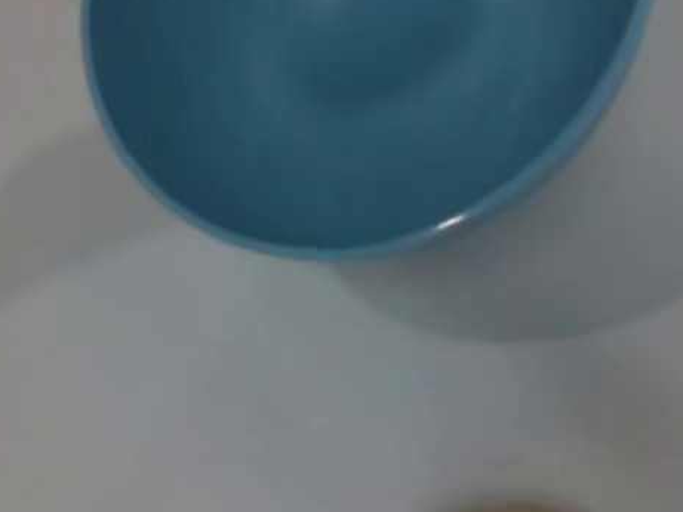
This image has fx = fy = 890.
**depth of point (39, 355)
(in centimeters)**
32.7 cm

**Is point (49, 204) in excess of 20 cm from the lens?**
yes

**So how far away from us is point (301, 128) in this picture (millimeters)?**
287 mm

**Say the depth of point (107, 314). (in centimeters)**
32.5 cm

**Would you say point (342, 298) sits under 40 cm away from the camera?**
yes

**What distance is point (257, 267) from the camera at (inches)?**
12.3 in

